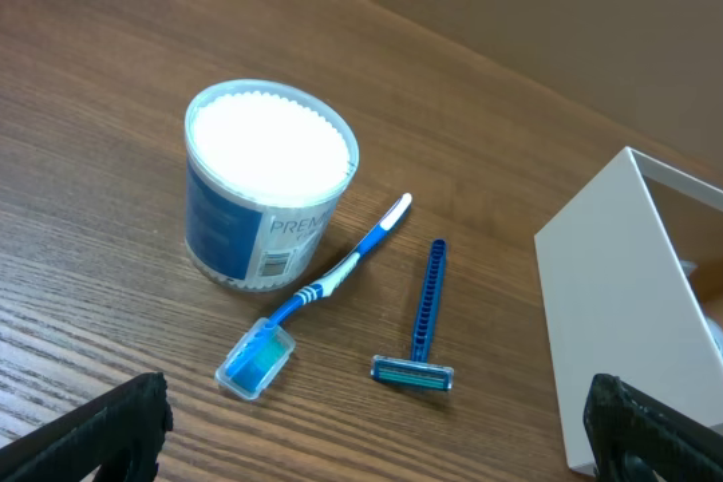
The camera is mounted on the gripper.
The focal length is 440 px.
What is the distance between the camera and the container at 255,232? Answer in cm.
19.8
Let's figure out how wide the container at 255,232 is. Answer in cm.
7.1
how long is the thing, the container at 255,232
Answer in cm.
10.9
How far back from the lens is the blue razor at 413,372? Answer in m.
0.233
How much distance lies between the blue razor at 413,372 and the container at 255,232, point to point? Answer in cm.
11.1
